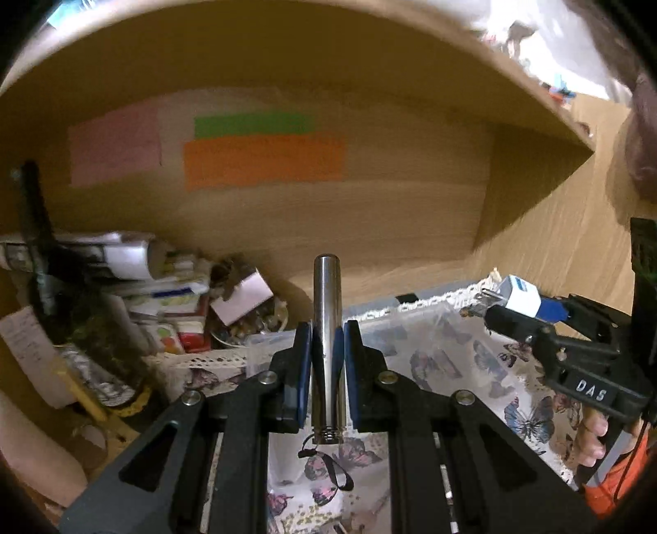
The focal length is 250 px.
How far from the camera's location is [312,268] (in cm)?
38.0

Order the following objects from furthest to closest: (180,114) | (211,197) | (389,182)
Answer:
1. (389,182)
2. (211,197)
3. (180,114)

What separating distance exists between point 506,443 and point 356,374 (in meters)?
0.06

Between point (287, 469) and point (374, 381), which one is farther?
point (287, 469)

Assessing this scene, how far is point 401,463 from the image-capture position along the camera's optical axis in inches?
1.66

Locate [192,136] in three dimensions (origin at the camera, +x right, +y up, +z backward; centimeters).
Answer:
(-15.8, 15.0, -23.5)

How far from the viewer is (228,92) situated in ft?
0.73

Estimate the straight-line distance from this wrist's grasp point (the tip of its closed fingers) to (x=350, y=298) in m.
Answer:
0.31

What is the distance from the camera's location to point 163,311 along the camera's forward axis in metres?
0.20

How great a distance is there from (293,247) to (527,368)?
1.344 feet

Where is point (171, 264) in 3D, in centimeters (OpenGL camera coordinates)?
(-18.4, 0.1, -25.3)

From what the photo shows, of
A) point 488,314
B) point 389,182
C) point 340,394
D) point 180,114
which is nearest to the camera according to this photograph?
point 340,394

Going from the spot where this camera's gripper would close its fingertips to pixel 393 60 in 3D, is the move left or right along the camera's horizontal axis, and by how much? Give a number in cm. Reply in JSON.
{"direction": "right", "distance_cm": 4.6}

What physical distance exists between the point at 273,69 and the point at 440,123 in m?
0.27

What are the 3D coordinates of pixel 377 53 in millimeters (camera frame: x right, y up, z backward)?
(32, 141, -122)

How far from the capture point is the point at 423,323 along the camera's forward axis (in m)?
0.38

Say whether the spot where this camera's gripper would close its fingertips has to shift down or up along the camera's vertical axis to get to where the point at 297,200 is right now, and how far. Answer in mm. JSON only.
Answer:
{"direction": "up", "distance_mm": 119}

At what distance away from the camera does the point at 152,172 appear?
0.770ft

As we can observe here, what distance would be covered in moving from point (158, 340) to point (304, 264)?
229 millimetres

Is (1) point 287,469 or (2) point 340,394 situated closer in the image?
(2) point 340,394

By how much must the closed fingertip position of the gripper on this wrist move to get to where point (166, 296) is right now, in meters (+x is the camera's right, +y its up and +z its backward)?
(-0.158, 0.004, -0.079)

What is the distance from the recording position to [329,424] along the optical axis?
9.2cm

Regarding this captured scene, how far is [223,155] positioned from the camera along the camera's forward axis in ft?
0.86

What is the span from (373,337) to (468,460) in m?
0.31

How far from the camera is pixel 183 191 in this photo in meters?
0.26

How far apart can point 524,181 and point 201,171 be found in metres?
0.51
